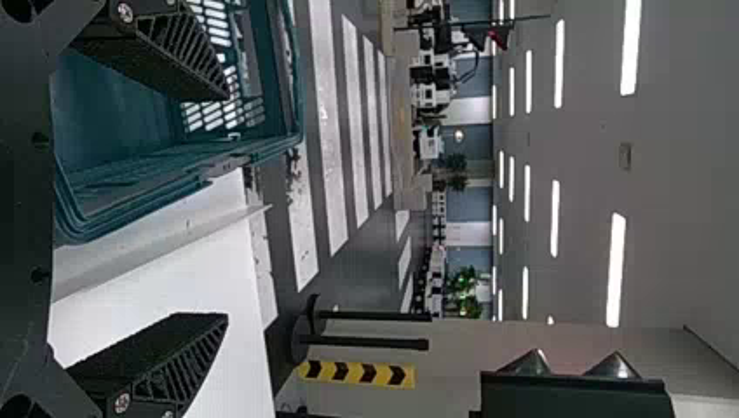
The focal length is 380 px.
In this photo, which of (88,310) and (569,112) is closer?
(88,310)

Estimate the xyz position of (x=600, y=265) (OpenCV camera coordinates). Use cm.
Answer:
(258.7, 65.6, 420.9)

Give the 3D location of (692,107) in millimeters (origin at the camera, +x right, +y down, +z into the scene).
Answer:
(2240, -696, 2596)

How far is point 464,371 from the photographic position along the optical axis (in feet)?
7.85

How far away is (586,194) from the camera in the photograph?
15.201ft

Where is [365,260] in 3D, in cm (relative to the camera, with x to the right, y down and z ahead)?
(-5.4, 63.1, 449.5)

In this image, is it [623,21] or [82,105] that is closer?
[82,105]

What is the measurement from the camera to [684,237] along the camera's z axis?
270.3cm

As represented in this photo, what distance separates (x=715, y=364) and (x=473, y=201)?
29.361ft

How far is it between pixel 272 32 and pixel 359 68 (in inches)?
168.18

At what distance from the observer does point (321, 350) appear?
266.8cm

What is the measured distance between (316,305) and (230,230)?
242.5 centimetres

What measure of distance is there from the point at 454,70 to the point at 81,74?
10.12 metres

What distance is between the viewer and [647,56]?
10.366 feet

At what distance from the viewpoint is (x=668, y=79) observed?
9.406ft

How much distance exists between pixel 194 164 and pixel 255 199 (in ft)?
6.06

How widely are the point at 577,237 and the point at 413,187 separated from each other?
309.0 centimetres

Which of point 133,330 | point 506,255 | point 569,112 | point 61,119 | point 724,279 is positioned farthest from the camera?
point 506,255

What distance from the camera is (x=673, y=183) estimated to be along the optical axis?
2819 millimetres

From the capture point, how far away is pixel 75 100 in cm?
33.1

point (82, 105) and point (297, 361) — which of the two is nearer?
point (82, 105)

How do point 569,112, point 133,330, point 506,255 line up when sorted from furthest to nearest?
point 506,255 > point 569,112 > point 133,330

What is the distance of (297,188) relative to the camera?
2.62m
